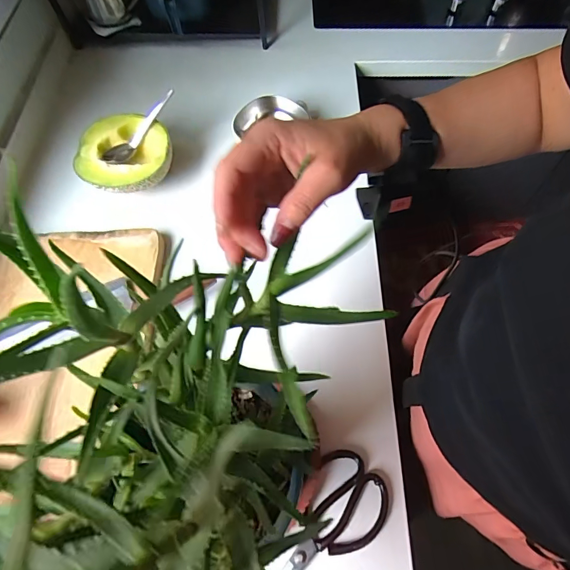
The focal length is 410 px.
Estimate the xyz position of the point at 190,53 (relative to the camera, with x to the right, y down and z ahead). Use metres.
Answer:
(-0.196, -0.494, 0.857)

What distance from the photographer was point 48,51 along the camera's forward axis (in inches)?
33.10

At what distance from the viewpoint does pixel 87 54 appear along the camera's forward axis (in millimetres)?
872

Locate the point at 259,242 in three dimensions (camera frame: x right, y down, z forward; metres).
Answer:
(-0.014, -0.028, 0.261)

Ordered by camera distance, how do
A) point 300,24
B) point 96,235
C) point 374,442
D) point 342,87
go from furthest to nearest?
1. point 342,87
2. point 300,24
3. point 96,235
4. point 374,442

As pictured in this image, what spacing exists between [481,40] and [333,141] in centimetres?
115.6

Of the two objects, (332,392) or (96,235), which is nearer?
(332,392)

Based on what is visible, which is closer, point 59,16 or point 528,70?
point 528,70

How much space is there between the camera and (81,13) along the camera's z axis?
0.88 meters

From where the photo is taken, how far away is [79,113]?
35.83 inches

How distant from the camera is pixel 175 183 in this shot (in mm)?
756

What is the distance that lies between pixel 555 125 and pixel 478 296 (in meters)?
0.17

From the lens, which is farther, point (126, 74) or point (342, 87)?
point (342, 87)

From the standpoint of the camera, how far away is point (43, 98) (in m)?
0.85

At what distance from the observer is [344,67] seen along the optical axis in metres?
0.94

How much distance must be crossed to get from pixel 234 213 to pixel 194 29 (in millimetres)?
790

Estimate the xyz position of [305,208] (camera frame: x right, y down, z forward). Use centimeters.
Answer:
(1.5, -5.0, 25.6)

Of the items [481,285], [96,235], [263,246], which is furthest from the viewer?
[96,235]

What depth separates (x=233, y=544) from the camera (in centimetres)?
29.1

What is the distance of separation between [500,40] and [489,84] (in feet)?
3.50

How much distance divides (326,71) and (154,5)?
388 millimetres

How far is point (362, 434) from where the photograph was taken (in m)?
0.53

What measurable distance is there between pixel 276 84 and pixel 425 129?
74.9 cm
